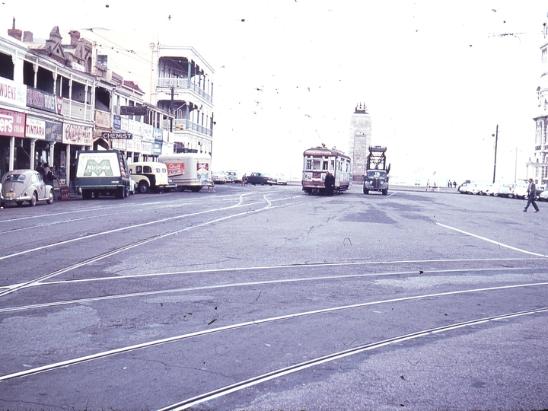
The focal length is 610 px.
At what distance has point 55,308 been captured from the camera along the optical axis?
666 centimetres

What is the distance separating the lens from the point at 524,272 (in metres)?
10.5

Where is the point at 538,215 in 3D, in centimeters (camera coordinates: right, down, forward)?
(1245, 48, 2888)

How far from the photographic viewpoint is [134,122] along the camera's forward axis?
4886 centimetres

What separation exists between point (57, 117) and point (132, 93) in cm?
1476

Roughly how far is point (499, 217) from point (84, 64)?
28.3 meters

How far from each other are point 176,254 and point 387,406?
7605 millimetres

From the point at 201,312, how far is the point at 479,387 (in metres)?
3.18

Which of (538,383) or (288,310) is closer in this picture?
(538,383)

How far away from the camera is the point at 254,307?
273 inches

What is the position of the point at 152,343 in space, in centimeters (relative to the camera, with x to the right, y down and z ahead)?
(-107, 122, 534)

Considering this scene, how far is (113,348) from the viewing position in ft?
17.0

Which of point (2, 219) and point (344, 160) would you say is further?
point (344, 160)

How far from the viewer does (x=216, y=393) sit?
411cm

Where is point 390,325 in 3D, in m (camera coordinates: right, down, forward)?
(1.19, 1.23, 6.24)

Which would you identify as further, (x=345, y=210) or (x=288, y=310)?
(x=345, y=210)

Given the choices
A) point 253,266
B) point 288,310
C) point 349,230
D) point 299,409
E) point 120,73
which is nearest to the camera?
point 299,409

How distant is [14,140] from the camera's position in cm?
2908

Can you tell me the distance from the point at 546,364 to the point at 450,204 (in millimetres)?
33224

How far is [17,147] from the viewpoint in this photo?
3178cm

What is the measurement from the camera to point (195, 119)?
7082cm

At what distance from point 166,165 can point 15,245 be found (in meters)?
34.3

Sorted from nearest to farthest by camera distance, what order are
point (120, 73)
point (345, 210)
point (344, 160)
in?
point (345, 210), point (344, 160), point (120, 73)
